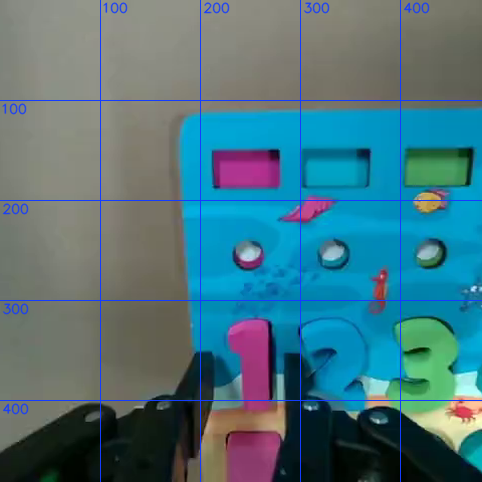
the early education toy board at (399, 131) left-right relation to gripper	Right
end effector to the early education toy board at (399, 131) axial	0.2 inches
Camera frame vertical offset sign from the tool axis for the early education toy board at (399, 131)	Up
